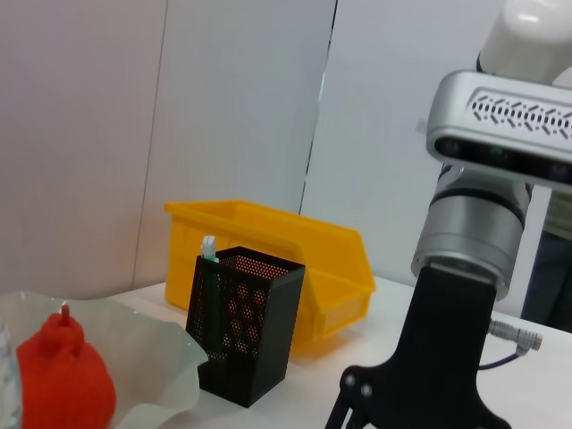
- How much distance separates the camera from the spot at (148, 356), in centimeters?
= 43.4
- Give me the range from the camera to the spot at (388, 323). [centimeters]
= 71.0
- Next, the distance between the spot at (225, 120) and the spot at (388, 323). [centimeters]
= 35.5
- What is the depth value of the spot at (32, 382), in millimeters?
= 341
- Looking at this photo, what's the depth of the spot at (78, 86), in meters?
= 0.553
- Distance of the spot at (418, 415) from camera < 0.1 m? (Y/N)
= N
